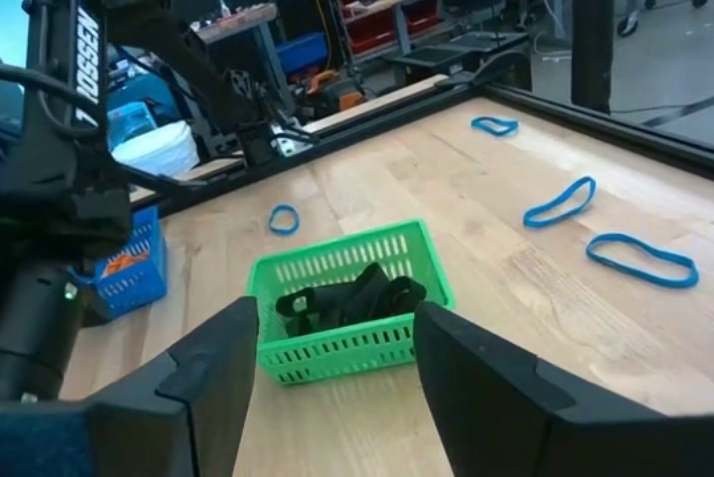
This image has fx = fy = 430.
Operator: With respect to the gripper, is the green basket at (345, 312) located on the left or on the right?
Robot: right
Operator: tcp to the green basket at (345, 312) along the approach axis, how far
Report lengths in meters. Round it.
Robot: 0.19 meters
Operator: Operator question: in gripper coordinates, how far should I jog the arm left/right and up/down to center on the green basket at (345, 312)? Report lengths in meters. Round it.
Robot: 0.02 meters to the right, then 0.11 meters down
